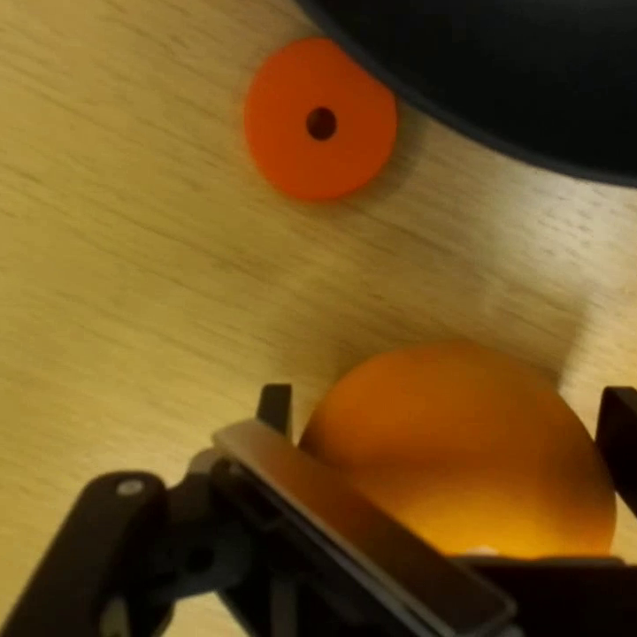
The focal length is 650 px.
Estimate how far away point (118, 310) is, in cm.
18.0
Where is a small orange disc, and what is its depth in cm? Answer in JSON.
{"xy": [322, 120], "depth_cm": 15.6}
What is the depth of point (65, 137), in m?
0.168
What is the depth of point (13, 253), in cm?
17.7
